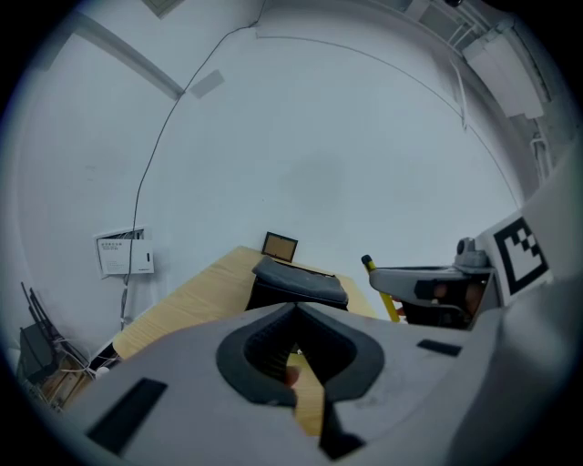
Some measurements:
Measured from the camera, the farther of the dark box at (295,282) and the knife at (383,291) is the dark box.
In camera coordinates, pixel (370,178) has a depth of 57.9 cm.
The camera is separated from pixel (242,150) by 56.4 cm.
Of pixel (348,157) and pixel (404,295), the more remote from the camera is pixel (348,157).
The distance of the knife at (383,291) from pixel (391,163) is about 71.5 cm.
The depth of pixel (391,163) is 56.1 cm.
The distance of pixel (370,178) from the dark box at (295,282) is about 58.3 cm.
